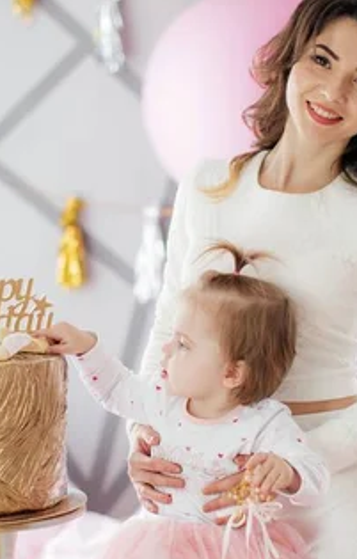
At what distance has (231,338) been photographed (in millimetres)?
1681

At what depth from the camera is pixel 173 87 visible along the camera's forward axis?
3319mm

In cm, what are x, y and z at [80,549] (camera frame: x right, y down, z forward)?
(-24, 65, 311)

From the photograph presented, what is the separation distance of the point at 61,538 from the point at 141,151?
43.1 inches

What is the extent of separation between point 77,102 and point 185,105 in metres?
0.44

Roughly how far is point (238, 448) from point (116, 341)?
79.1 inches

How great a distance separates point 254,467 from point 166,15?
2173 mm

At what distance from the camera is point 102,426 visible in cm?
366

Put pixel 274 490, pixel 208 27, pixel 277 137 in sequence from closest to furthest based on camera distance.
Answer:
pixel 274 490 → pixel 277 137 → pixel 208 27

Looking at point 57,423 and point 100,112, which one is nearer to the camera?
point 57,423

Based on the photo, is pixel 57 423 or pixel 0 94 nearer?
pixel 57 423

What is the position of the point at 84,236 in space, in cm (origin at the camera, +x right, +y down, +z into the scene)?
(-26, -12, 364)

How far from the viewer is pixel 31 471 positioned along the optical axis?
169 cm

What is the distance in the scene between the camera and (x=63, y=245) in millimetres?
3586

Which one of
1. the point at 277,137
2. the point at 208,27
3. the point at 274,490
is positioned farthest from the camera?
the point at 208,27

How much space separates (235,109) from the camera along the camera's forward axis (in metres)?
3.17

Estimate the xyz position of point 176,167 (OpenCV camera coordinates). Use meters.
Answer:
(0.00, -0.29, 3.41)

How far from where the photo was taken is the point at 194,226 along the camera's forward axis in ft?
6.28

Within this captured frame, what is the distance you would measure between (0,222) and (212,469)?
2.08 metres

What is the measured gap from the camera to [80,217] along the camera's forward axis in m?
3.63

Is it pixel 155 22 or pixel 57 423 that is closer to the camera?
pixel 57 423

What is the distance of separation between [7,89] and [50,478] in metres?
2.07

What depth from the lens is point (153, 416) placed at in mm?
1749
